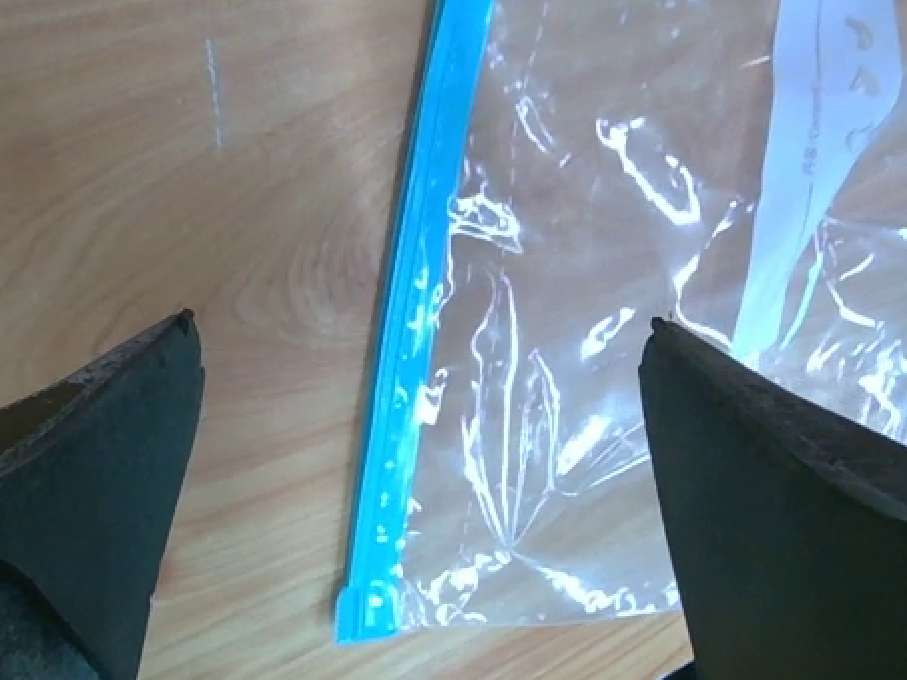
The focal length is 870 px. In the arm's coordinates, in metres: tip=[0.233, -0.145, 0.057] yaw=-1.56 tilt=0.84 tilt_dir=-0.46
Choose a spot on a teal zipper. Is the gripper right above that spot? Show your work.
Teal zipper: at (368, 604)
Where the gripper would land: (321, 276)
Error right in the picture ≈ 0.012 m
Error up in the picture ≈ -0.085 m
Picture right, in the arm's axes = (cos(yaw), sin(yaw)) = (cos(-1.56), sin(-1.56)) = (0.011, -1.000)
Picture up, in the arm's axes = (-sin(yaw), cos(yaw)) = (1.000, 0.011)
Move = error right × picture right + error up × picture up = 0.012 × (0.011, -1.000) + (-0.085) × (1.000, 0.011) = (-0.085, -0.013) m
Target = tip + move = (0.233, -0.145) + (-0.085, -0.013) = (0.148, -0.158) m
Length of the move = √((-0.085)² + (-0.013)²) = 0.086 m
Lined up (within 0.02 m)? 0.086 ≥ 0.02, so no
